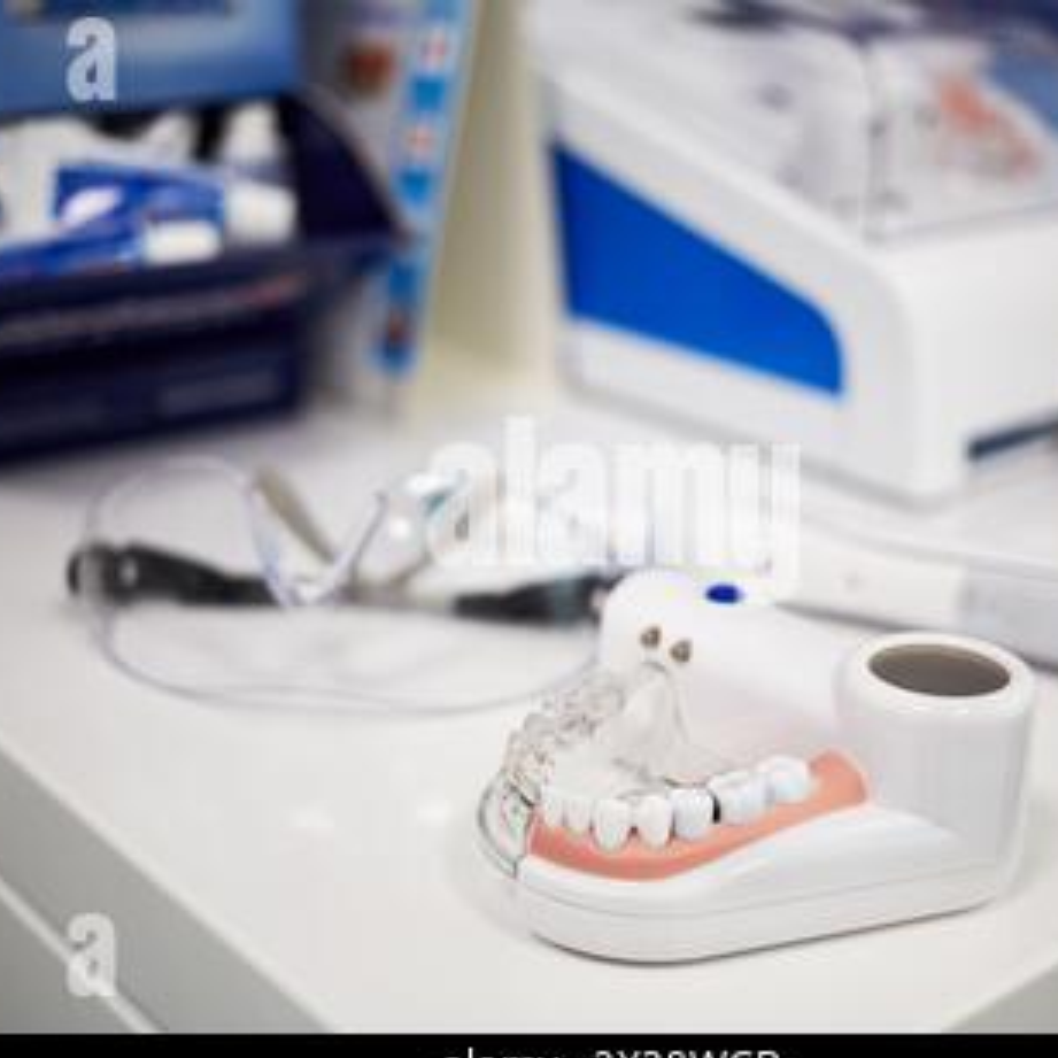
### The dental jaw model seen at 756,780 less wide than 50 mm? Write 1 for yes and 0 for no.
0

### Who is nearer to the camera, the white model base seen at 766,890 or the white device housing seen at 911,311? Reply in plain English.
For the white model base seen at 766,890 versus the white device housing seen at 911,311, closer to the camera is the white model base.

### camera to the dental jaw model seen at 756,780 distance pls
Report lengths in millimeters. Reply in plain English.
The z-distance from the camera to the dental jaw model seen at 756,780 is 595 mm.

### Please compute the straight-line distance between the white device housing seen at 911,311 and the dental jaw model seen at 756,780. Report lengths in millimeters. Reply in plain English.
The estimated distance from the dental jaw model seen at 756,780 to the white device housing seen at 911,311 is 241 mm.

